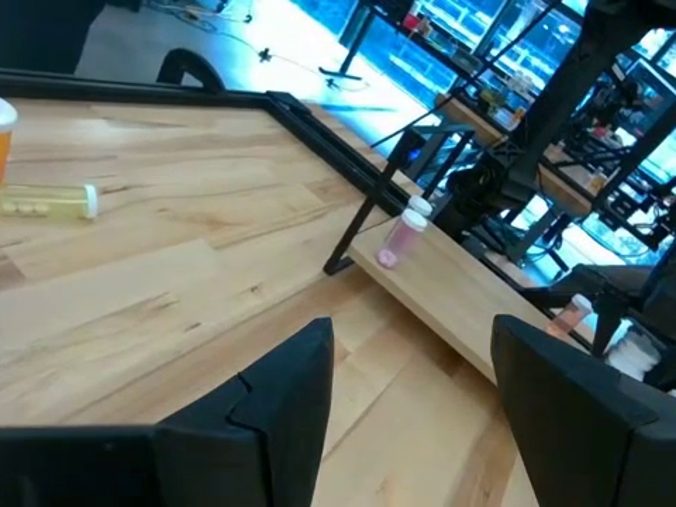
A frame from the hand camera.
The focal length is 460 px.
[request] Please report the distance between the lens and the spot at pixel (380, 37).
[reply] 154.8 inches
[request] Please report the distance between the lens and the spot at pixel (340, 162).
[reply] 28.2 inches
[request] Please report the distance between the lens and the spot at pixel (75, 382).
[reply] 11.1 inches
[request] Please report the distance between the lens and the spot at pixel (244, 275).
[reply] 16.9 inches
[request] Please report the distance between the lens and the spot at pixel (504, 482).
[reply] 15.2 inches
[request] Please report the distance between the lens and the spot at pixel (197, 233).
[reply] 17.5 inches
